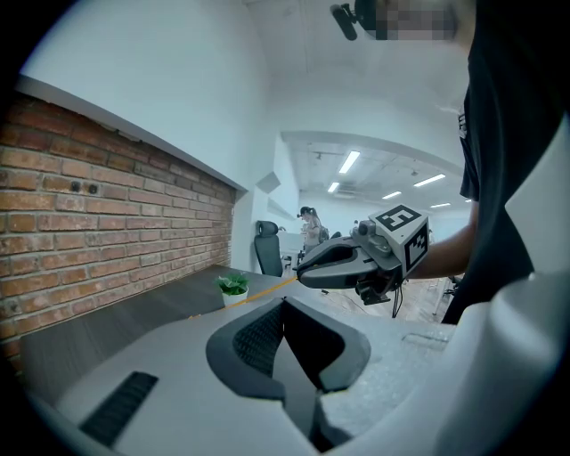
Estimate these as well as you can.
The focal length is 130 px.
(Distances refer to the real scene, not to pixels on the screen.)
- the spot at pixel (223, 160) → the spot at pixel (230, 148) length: 0.130 metres
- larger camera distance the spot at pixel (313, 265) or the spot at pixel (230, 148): the spot at pixel (230, 148)
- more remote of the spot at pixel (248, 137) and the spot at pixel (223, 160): the spot at pixel (248, 137)
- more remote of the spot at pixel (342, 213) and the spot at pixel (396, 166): the spot at pixel (342, 213)
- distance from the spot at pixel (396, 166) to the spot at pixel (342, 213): 2.576 metres
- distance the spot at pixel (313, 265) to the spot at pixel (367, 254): 0.080 metres
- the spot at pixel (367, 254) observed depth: 0.170 metres
